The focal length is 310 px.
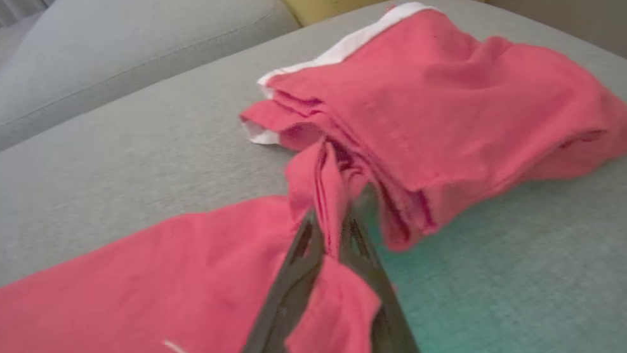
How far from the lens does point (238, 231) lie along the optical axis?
148 millimetres

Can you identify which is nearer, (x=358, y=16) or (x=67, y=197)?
(x=67, y=197)

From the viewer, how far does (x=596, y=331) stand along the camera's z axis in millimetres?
106

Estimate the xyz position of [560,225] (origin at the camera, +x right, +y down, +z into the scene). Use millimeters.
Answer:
(113, 22, 135)

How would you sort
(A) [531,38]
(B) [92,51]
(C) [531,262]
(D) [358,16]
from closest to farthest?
(C) [531,262] → (A) [531,38] → (D) [358,16] → (B) [92,51]

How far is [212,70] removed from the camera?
32.0 cm

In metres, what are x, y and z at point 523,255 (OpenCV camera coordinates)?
(0.091, 0.034, 0.129)

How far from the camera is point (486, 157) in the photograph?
0.392 ft

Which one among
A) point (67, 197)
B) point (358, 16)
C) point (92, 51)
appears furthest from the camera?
point (92, 51)

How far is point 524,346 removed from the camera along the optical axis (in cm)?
10.8

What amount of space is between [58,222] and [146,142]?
0.076 m

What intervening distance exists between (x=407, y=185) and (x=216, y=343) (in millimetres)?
91

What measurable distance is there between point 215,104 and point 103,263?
14.6 cm

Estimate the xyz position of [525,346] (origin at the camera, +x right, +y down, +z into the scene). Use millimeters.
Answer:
(79, 63, 108)

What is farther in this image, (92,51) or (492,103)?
(92,51)

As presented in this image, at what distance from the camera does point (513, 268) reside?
0.416 feet

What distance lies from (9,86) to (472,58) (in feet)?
2.158

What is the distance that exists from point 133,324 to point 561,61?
0.226 meters

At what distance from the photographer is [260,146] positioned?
20.4cm

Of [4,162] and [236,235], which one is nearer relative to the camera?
[236,235]

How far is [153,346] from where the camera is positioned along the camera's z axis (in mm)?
119

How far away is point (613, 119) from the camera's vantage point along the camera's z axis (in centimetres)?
12.8

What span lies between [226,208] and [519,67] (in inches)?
6.64
